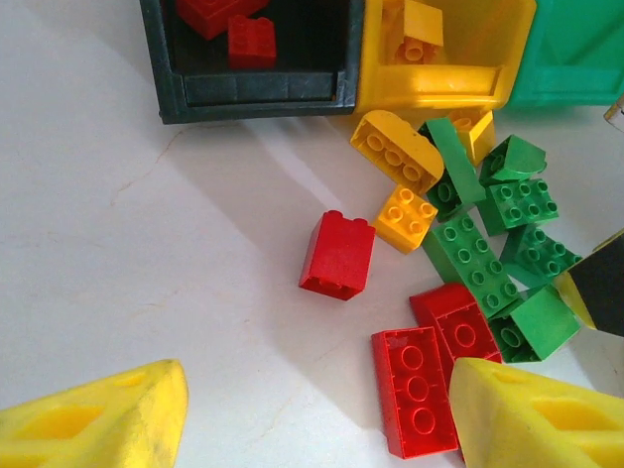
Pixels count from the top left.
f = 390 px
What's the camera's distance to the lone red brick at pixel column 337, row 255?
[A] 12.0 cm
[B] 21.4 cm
B
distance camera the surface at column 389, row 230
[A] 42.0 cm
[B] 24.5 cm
B
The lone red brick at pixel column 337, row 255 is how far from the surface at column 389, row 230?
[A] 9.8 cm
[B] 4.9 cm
B
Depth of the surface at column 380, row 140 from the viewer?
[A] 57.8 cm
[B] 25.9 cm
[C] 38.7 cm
B
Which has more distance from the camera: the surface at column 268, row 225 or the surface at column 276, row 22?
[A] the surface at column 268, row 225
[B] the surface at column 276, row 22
B
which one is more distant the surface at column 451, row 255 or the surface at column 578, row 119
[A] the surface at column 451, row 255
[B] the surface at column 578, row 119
B
